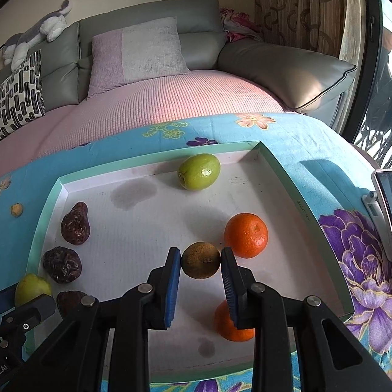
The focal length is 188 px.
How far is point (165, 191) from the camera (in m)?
0.22
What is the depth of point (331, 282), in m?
0.13
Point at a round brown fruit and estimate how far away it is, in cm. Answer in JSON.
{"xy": [201, 259], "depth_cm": 11.6}
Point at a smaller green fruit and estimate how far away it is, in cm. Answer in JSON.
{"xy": [198, 171], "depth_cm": 19.6}
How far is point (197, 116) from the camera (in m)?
0.39
